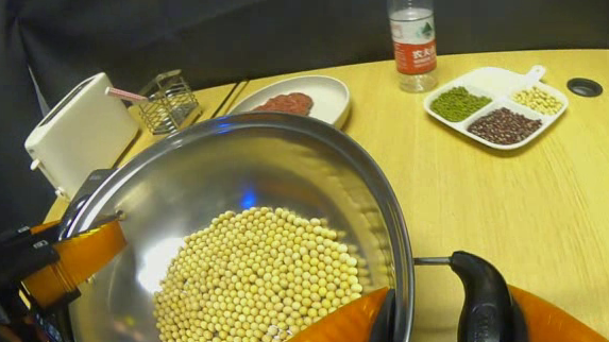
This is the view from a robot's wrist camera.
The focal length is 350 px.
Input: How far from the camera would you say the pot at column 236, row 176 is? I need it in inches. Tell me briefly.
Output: The estimated depth of the pot at column 236, row 176 from the camera is 10.9 in.
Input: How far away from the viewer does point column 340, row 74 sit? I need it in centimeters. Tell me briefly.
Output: Relative to the camera, point column 340, row 74 sits at a depth of 56.5 cm.
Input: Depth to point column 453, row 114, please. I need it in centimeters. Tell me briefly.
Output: Point column 453, row 114 sits 37.2 cm from the camera.
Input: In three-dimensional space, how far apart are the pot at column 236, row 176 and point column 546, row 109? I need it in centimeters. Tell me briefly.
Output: Straight-line distance, the pot at column 236, row 176 to point column 546, row 109: 35.1 cm.
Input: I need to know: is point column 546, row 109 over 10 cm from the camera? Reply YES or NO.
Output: YES
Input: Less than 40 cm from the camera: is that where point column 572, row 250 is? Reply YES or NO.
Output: YES
